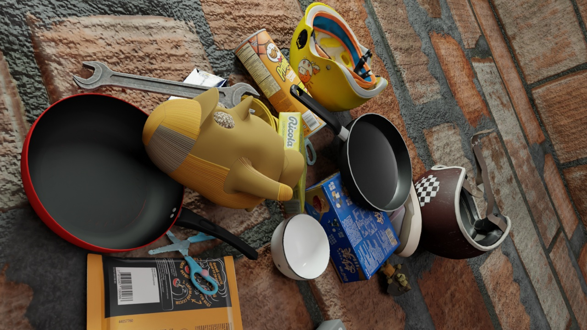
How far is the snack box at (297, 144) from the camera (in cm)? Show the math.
Opposite edges: (289, 112), (296, 214)
True span ≈ 18.1 cm
Span in the image = √((296 − 289)² + (214 − 112)²) = 102 px
Focal length ≈ 420 px
Depth = focal length × true span / span in the image = 420 × 18.1 / 102 = 74.5 cm
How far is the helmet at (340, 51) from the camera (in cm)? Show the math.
Opposite edges: (307, 6), (369, 99)
True span ≈ 24.2 cm
Span in the image = √((369 − 307)² + (99 − 6)²) = 112 px
Depth = focal length × true span / span in the image = 420 × 24.2 / 112 = 90.8 cm
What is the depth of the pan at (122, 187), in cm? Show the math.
Opposite edges: (30, 129), (256, 258)
True span ≈ 36.0 cm
Span in the image = √((256 − 30)² + (258 − 129)²) = 260 px
Depth = focal length × true span / span in the image = 420 × 36.0 / 260 = 58.2 cm
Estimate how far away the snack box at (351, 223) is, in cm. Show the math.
Opposite edges: (328, 176), (376, 272)
True span ≈ 22.0 cm
Span in the image = √((376 − 328)² + (272 − 176)²) = 107 px
Depth = focal length × true span / span in the image = 420 × 22.0 / 107 = 86.4 cm
